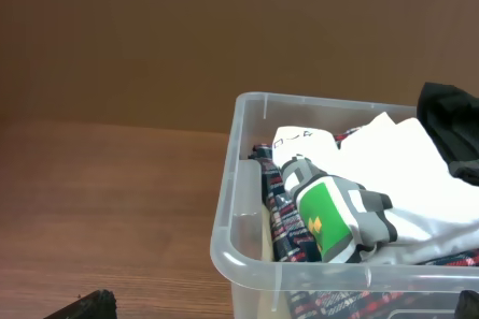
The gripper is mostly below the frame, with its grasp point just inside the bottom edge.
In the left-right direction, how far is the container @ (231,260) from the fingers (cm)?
Left 2.5 cm.
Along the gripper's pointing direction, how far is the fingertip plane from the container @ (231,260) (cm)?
6.0 cm.
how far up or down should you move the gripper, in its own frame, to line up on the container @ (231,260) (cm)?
Down 3.2 cm.
